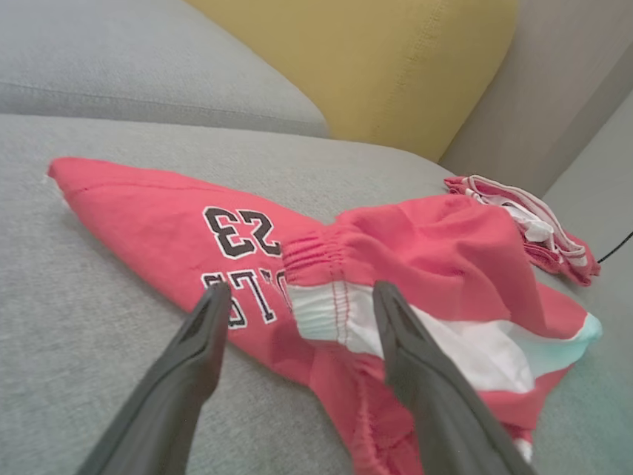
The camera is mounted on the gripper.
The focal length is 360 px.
* **the elastic waistband at pixel column 317, row 252 to point column 395, row 17 straight line (centimeters):** 66.5
* **point column 267, row 245 to point column 93, row 95 straight line (centimeters):** 37.2
* **point column 238, row 61 to point column 428, row 374 straight line (centimeters):** 67.9
